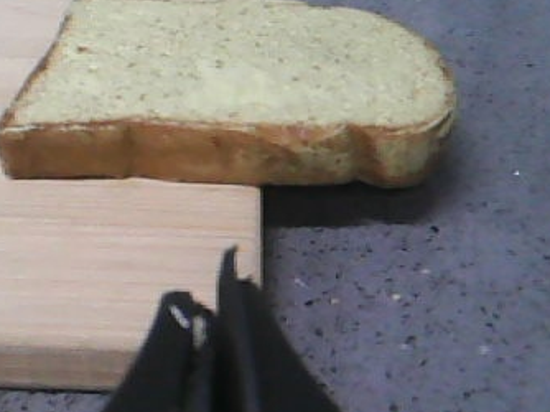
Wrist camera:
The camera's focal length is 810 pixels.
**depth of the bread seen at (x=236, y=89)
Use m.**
0.264 m

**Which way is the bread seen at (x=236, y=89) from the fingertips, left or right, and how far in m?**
0.009 m to the right

